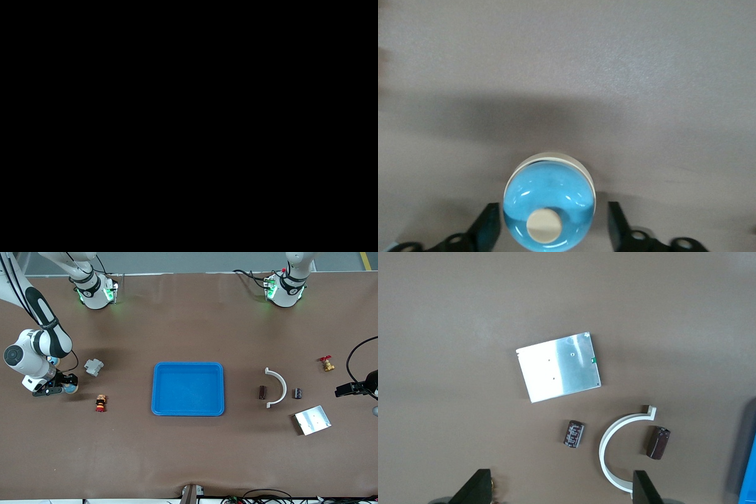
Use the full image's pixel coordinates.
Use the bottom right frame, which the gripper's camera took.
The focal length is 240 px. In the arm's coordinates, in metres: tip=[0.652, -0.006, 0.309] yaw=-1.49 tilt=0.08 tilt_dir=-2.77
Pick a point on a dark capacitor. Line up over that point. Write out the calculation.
Dark capacitor: pixel (574, 435)
Spot straight below the gripper: (568, 397)
Error right in the picture ≈ 0.011 m
Error up in the picture ≈ -0.068 m
Picture right, in the arm's axes = (cos(yaw), sin(yaw)) = (cos(-1.49), sin(-1.49)) = (0.081, -0.997)
Picture up, in the arm's axes = (-sin(yaw), cos(yaw)) = (0.997, 0.081)
Move = error right · picture right + error up · picture up = 0.011 · (0.081, -0.997) + (-0.068) · (0.997, 0.081) = (-0.067, -0.016) m
Target = tip + move = (0.652, -0.006) + (-0.067, -0.016) = (0.585, -0.022) m
Length of the move = √((-0.067)² + (-0.016)²) = 0.069 m
Lined up before moving (within 0.02 m)? 0.069 ≥ 0.02, so no
